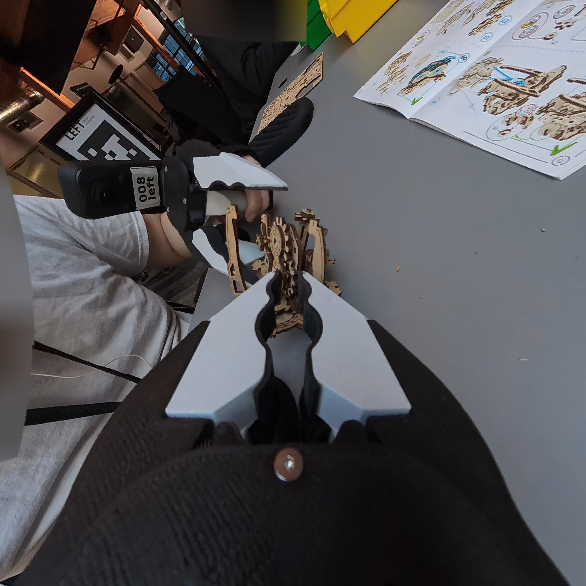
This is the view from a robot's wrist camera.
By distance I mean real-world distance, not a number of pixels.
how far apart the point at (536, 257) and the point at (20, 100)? The distance from the point at (536, 257) to the point at (20, 100) is 713.0 cm.
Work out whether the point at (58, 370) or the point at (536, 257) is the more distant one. In terms of distance to the camera, between the point at (58, 370) and the point at (536, 257) the larger belongs to the point at (58, 370).
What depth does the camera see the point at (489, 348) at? The point at (489, 348) is at a depth of 11.2 cm.
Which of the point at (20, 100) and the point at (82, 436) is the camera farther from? For the point at (20, 100) versus the point at (82, 436), the deeper object is the point at (20, 100).
